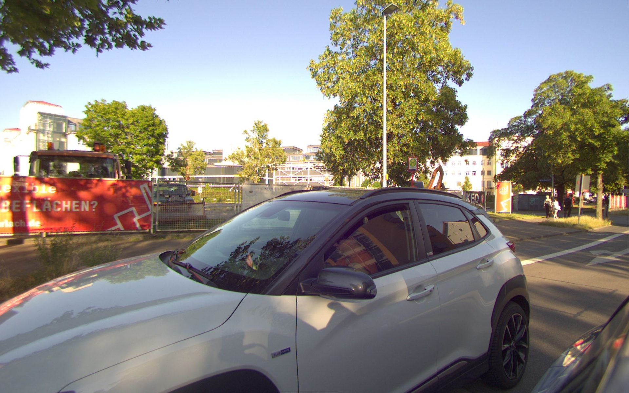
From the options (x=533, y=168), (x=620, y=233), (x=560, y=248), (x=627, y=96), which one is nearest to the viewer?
(x=560, y=248)

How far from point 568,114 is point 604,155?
332 centimetres

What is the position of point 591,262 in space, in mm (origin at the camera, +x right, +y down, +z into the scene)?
(6811, 1628, 7874)

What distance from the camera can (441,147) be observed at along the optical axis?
18.2 meters

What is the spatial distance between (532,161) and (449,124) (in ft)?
101

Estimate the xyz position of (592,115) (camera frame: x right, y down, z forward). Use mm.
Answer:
(16330, -4305, 18812)

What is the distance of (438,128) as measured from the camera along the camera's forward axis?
1583cm

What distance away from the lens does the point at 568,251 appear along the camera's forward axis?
953cm

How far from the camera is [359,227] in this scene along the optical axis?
3692 mm

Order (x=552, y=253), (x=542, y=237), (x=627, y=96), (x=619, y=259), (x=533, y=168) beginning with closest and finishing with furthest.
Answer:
1. (x=619, y=259)
2. (x=552, y=253)
3. (x=542, y=237)
4. (x=627, y=96)
5. (x=533, y=168)

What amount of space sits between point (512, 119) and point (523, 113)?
132cm

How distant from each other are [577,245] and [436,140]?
8441 mm

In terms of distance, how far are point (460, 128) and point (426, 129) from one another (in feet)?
6.06

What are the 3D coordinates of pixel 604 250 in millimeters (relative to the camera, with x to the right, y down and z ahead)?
(8893, 1665, 9819)

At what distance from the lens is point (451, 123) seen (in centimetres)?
1624

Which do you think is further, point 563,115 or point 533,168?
point 533,168

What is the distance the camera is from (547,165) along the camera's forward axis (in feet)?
109

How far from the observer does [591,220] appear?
63.9 ft

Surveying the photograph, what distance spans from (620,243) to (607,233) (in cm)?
426

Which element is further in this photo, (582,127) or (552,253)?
(582,127)

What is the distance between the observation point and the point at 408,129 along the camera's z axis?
16022mm

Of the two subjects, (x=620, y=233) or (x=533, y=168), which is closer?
(x=620, y=233)

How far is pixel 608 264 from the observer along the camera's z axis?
301 inches
